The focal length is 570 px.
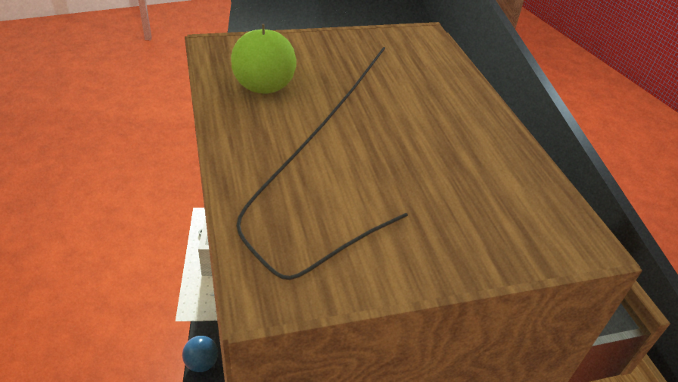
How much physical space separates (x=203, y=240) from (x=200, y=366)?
0.235 m

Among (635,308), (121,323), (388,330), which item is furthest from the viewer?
(121,323)

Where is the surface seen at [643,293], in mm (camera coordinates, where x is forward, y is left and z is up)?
(578, -309, -104)

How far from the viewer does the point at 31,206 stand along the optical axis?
213.6 cm

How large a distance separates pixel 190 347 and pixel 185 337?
0.929m

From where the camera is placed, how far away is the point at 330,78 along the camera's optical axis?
62.3 cm

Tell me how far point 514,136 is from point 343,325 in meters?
0.288

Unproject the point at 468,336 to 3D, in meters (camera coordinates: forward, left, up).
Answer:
(0.447, -0.102, -0.114)

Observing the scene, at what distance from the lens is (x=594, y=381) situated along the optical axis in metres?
0.841

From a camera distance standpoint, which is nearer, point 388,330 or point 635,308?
point 388,330

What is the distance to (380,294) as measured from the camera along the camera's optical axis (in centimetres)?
41.0

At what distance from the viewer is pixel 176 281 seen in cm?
193.0

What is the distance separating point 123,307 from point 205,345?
3.475ft

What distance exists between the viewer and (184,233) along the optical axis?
2095 mm

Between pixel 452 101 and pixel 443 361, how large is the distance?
0.905 feet

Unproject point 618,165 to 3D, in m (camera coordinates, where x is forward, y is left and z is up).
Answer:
(2.598, -1.274, 0.116)

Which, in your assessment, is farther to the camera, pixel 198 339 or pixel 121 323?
pixel 121 323

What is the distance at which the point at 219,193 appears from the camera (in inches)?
18.71

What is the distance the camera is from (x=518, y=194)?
50.3 centimetres

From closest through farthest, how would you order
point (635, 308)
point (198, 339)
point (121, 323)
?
point (635, 308) < point (198, 339) < point (121, 323)

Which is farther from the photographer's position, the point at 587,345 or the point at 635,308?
the point at 635,308

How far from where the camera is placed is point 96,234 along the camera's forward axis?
6.750 feet

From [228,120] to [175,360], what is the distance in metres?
1.352
